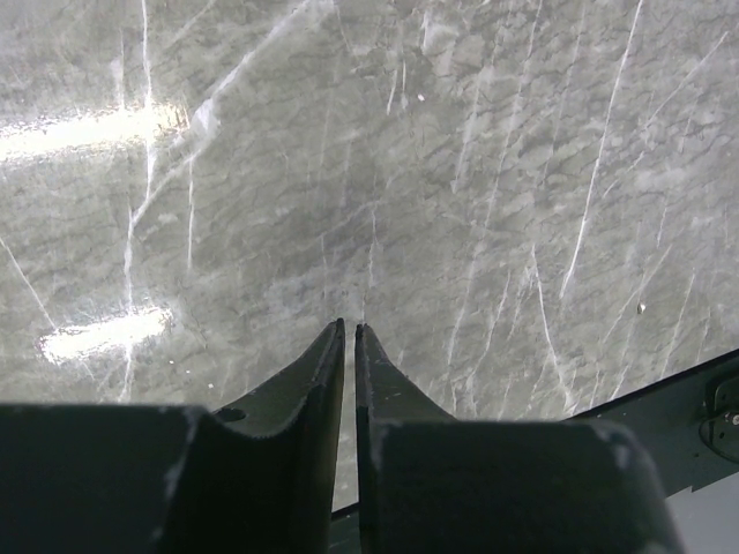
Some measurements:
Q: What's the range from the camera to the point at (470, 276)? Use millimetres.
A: 301
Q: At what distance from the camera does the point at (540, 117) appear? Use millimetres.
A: 292
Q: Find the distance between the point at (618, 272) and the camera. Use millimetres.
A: 341
